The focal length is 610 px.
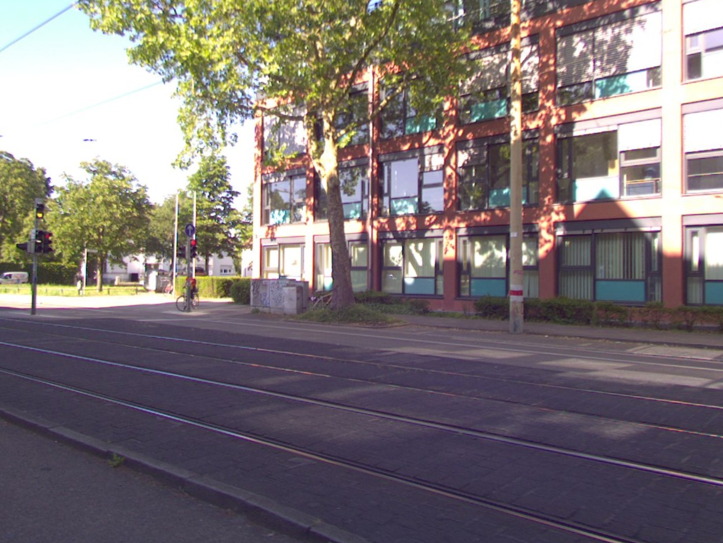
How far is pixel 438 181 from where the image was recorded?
28.7m

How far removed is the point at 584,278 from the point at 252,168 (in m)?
17.1

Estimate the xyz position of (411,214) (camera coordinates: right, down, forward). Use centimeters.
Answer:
(197, -227, 2530)

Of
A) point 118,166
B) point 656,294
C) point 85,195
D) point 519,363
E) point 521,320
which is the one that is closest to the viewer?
point 519,363

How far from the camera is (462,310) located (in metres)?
23.4

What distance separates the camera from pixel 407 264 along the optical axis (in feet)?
84.0

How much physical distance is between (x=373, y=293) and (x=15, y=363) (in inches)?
696

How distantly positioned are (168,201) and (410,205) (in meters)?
53.4

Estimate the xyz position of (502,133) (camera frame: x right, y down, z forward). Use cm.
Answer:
(498, -480, 2250)

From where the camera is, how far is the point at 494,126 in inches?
893

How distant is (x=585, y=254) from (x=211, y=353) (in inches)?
569

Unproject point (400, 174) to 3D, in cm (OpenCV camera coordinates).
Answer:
(163, -403, 2647)

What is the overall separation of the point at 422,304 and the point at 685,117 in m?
9.82

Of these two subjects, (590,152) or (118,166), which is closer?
(590,152)

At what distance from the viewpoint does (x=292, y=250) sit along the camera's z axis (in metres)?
30.1

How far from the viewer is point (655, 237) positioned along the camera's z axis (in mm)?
19788

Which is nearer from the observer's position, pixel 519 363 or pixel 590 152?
pixel 519 363

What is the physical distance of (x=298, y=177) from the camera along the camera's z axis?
29.1 meters

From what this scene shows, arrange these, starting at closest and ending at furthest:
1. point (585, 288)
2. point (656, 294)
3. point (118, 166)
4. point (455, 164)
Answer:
point (656, 294) < point (585, 288) < point (455, 164) < point (118, 166)

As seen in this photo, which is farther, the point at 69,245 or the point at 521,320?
the point at 69,245

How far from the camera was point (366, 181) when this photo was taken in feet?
87.0

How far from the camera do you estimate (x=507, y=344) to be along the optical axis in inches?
620

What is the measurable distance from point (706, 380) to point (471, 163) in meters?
14.8
